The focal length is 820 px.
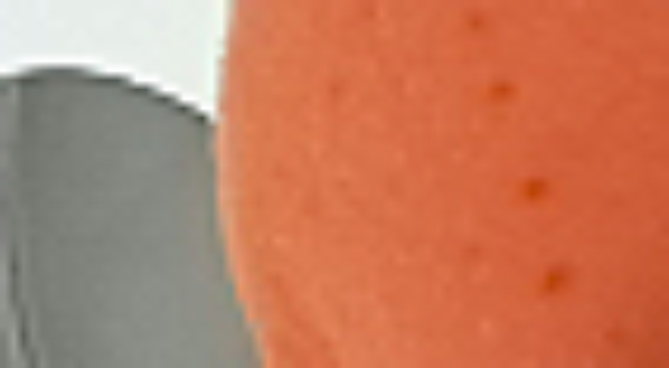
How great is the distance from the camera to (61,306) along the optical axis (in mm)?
526

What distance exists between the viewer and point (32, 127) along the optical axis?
0.496 m

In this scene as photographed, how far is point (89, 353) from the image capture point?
20.70 inches

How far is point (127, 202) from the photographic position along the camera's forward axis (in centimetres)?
54.6

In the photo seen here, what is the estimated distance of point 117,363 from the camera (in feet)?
1.737

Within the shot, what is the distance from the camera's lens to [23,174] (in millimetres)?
503

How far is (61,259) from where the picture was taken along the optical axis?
0.529 metres

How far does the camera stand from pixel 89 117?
517 millimetres
